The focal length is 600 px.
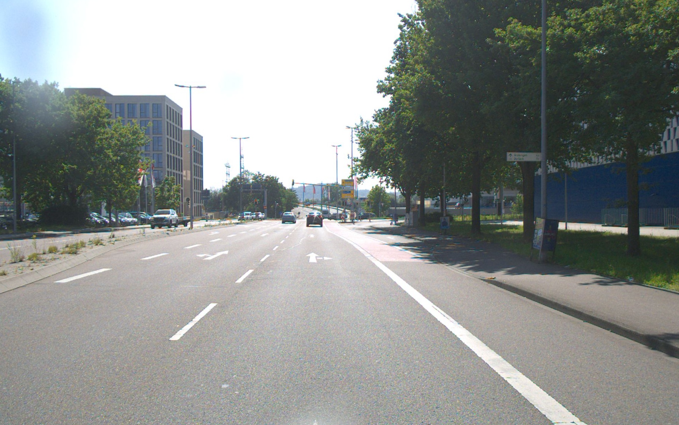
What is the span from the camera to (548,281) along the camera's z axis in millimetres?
12678

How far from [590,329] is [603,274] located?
6.10 m

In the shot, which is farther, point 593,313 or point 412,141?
point 412,141

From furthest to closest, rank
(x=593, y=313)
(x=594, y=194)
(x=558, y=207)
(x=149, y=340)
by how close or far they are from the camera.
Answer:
(x=558, y=207) > (x=594, y=194) > (x=593, y=313) > (x=149, y=340)

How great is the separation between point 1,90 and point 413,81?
31117mm

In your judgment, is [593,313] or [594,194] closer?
[593,313]

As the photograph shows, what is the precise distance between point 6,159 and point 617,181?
47.1 m

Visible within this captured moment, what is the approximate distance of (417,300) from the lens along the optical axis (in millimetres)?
10879

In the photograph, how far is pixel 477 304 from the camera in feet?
33.6

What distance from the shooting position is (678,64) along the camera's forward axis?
1491 cm

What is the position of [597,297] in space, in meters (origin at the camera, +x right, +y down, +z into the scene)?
(4.36, 1.37, 10.08)

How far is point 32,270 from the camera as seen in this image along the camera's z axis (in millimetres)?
13288

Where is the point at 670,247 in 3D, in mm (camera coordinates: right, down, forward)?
(12226, 1224, 22072)

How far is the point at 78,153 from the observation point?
45.5 m

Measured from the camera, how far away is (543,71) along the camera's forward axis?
19517mm

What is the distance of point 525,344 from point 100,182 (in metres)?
54.2

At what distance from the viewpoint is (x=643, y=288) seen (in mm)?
11059

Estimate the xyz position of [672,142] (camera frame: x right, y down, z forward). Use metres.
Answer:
(22.87, -4.60, 41.07)

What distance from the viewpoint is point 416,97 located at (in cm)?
2834

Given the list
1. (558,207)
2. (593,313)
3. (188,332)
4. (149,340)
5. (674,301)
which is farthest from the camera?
(558,207)

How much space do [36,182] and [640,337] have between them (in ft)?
166

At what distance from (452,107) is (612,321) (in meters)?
19.4

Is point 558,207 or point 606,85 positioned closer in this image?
point 606,85
